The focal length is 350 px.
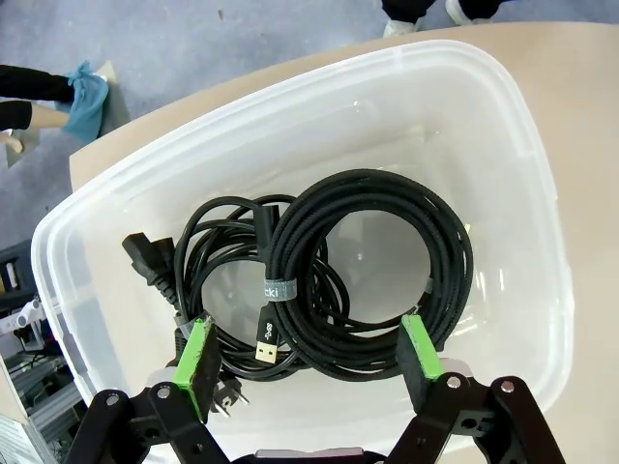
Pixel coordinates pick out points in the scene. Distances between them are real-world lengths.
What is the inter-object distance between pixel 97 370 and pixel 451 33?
1.292 ft

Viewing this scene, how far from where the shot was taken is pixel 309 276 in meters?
0.22

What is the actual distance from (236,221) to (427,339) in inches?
6.39

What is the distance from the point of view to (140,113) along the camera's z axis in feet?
4.19

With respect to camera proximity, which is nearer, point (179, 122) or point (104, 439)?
point (104, 439)

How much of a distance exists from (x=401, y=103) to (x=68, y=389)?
1.48 meters

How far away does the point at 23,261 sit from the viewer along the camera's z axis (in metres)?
1.47

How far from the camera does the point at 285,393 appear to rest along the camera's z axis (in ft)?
0.92

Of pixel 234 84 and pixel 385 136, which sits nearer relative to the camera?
pixel 385 136

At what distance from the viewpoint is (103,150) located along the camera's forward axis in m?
0.31

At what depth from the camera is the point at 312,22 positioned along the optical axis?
1079 millimetres

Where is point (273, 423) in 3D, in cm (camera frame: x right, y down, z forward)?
(-3.5, 18.7, 31.9)

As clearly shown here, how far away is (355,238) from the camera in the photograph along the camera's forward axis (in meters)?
0.27

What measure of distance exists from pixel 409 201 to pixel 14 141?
2.20 metres

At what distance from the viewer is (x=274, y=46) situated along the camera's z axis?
1.12 meters

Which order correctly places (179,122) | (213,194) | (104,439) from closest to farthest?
(104,439), (213,194), (179,122)

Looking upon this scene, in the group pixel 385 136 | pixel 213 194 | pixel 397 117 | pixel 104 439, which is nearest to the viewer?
pixel 104 439

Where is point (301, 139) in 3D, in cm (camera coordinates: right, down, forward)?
(-0.5, -6.6, 22.7)

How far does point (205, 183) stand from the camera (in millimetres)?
253

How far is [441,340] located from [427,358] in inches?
4.82

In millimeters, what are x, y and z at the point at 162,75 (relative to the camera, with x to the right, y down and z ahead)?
(-593, -659, 1233)

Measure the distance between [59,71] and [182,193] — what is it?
1824 millimetres

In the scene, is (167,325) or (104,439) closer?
(104,439)
